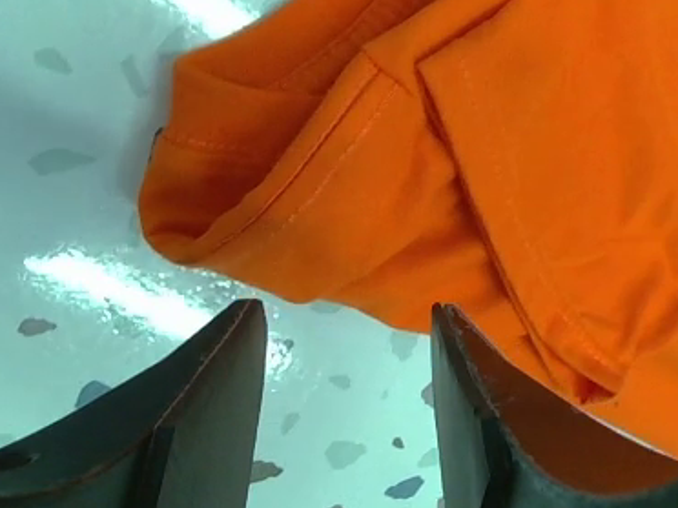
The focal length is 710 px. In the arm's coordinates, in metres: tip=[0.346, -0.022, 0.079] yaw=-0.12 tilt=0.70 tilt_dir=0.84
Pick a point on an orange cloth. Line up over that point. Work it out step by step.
Orange cloth: at (658, 146)
Spot straight below the gripper: (277, 248)
Offset right in the image ≈ 0.149 m
Offset up in the image ≈ 0.011 m
Image right, in the arm's axes = (cos(yaw), sin(yaw)) = (cos(-0.12), sin(-0.12)) = (0.993, -0.120)
Image up, in the arm's axes = (-sin(yaw), cos(yaw)) = (0.120, 0.993)
Move = offset right · image right + offset up · image up = 0.149 · (0.993, -0.120) + 0.011 · (0.120, 0.993) = (0.149, -0.007) m
Target = tip + move = (0.346, -0.022) + (0.149, -0.007) = (0.495, -0.029) m
Distance to move = √(0.149² + (-0.007)²) = 0.149 m
Lined up to begin with (within 0.02 m)? 0.149 ≥ 0.02, so no
